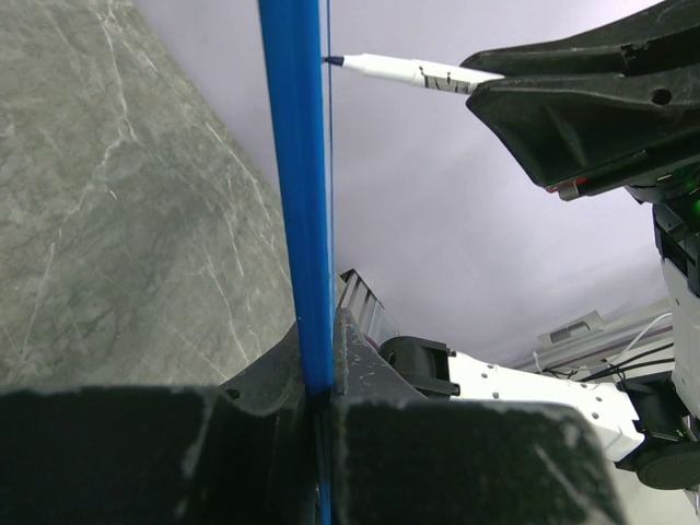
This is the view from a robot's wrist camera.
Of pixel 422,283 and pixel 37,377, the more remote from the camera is pixel 422,283.
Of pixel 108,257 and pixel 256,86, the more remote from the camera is pixel 256,86.
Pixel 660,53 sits 187 millimeters from the camera.
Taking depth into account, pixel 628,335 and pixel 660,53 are 586 millimeters apart.
